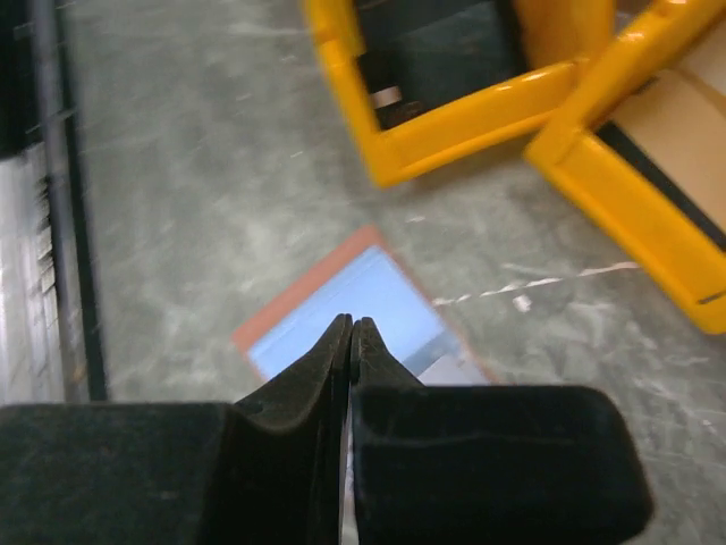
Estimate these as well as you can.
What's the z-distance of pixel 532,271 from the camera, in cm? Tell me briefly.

Around 24.0 cm.

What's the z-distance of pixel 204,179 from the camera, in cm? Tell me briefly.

Around 27.8 cm.

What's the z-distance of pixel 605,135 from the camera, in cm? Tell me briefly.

Around 22.6 cm.

